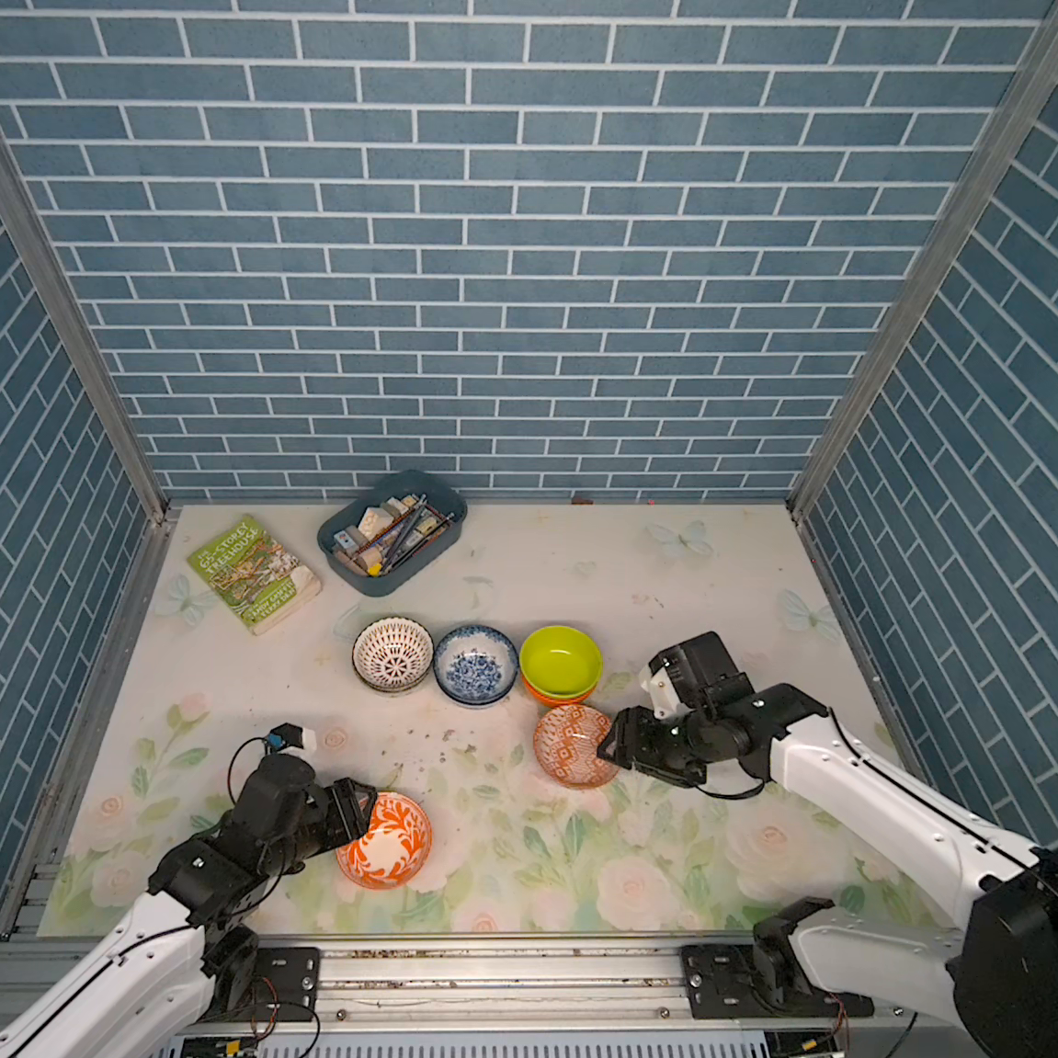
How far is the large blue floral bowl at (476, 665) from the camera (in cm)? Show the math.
Actual span ≈ 12.4 cm
Edge pixels: (432, 665), (519, 665)
Span in the image = 519 - 432 = 87 px
Focal length ≈ 680 px
Distance = focal length * actual span / span in the image = 680 * 12.4 / 87 = 96.9 cm
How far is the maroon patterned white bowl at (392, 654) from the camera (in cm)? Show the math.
Actual span ≈ 11.1 cm
Edge pixels: (392, 615), (392, 692)
Span in the image = 692 - 615 = 77 px
Distance = focal length * actual span / span in the image = 680 * 11.1 / 77 = 98.0 cm
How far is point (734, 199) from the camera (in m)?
0.86
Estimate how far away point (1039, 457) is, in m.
0.77
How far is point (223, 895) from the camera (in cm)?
58.6
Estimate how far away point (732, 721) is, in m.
0.62
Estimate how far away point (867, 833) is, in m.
0.52
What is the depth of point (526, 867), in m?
0.84
